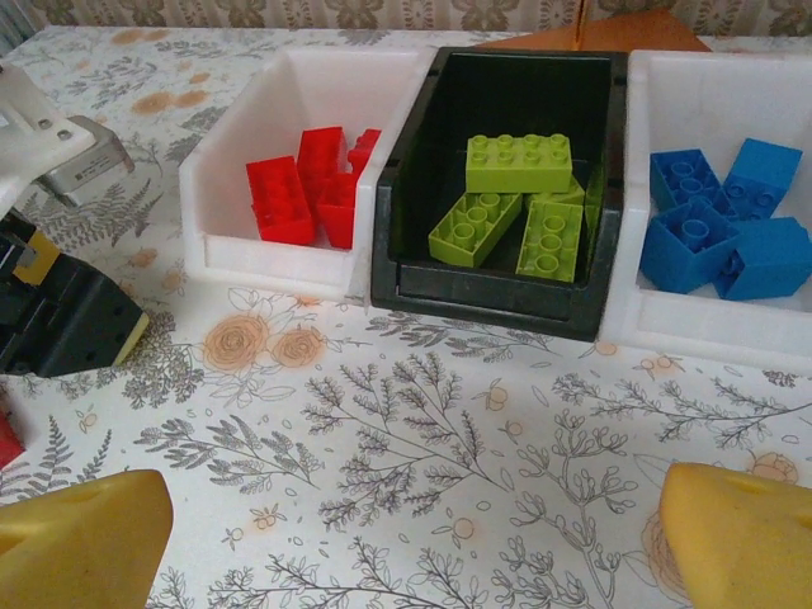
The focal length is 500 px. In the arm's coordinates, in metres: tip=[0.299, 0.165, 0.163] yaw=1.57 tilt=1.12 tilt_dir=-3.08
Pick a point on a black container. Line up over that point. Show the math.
Black container: pixel (406, 190)
Where the gripper would land: (460, 604)
Gap right in the picture ≈ -0.010 m
Gap up in the picture ≈ 0.189 m
Picture right, in the arm's axes = (cos(yaw), sin(yaw)) = (cos(1.57), sin(1.57)) = (0.001, 1.000)
Picture up, in the arm's axes = (-sin(yaw), cos(yaw)) = (-1.000, 0.001)
Move = gap right × picture right + gap up × picture up = -0.010 × (0.001, 1.000) + 0.189 × (-1.000, 0.001) = (-0.189, -0.010) m
Goal = tip + move = (0.299, 0.165) + (-0.189, -0.010) = (0.110, 0.155) m
Length of the move = √((-0.189)² + (-0.010)²) = 0.189 m
Lined up to begin with (within 0.02 m)? 0.189 ≥ 0.02, so no
